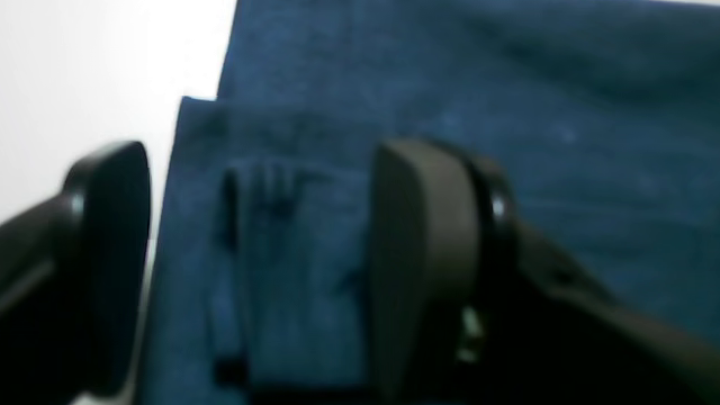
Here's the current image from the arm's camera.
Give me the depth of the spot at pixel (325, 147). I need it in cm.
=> Approx. 14.2 centimeters
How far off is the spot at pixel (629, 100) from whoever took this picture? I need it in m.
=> Approx. 0.163 meters
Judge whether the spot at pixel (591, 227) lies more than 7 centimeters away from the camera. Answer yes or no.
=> Yes
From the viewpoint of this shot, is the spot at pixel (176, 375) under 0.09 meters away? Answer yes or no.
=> No
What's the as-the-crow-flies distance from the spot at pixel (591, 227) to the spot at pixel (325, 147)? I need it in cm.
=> Approx. 6.3 centimeters
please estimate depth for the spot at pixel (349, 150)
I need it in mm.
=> Approx. 144 millimeters
